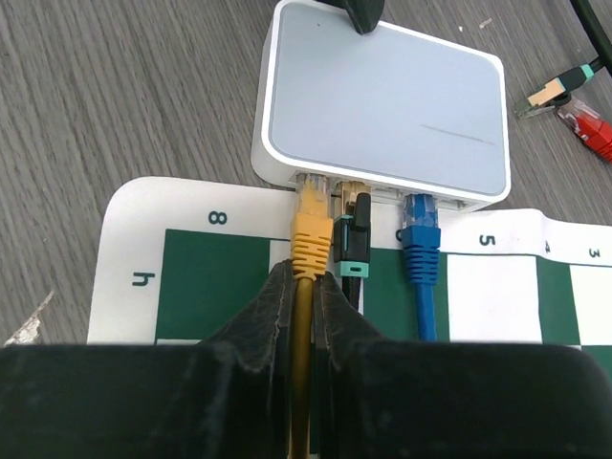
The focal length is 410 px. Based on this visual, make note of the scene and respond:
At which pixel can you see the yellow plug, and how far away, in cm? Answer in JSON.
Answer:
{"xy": [312, 229], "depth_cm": 13.1}

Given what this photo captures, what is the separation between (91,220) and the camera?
140 millimetres

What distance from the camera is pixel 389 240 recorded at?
0.17 m

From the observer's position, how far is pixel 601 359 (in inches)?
7.28

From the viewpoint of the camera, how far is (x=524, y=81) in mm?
214

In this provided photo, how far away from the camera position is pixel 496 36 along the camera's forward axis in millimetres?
216

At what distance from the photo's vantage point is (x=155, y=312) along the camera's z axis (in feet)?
0.45

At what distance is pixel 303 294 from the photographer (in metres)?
0.12

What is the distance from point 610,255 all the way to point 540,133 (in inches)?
2.76

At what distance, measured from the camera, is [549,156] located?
0.677 feet

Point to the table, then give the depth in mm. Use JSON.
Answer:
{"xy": [49, 115], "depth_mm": 144}

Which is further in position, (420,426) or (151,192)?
(151,192)

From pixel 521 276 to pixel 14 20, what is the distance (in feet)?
0.74

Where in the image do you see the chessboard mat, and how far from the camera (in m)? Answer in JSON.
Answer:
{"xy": [144, 221], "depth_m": 0.144}

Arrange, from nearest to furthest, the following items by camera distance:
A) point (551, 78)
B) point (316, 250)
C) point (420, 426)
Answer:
point (420, 426) → point (316, 250) → point (551, 78)

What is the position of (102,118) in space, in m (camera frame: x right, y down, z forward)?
(-0.073, -0.040, 0.149)

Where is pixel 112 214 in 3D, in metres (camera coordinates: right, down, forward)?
(-0.066, -0.005, 0.142)

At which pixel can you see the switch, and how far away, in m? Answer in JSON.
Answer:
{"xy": [383, 104], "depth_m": 0.154}

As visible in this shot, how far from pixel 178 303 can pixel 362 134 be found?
3.43 inches

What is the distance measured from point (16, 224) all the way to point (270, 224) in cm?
8.3
